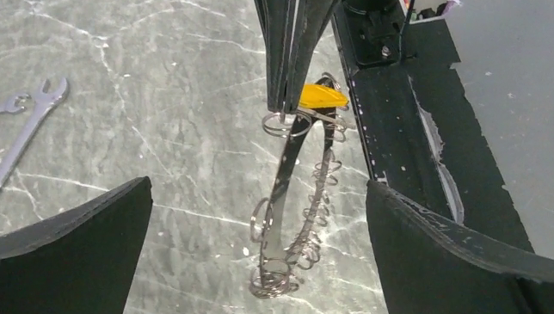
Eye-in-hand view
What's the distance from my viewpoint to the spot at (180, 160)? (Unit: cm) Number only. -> 42.3
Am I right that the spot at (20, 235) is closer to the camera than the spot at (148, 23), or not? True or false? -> true
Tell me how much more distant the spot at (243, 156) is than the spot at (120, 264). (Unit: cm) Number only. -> 29.2
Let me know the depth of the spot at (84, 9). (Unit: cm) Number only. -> 56.2
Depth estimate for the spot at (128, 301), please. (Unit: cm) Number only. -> 36.7
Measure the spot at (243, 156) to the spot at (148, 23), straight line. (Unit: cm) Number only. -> 26.8
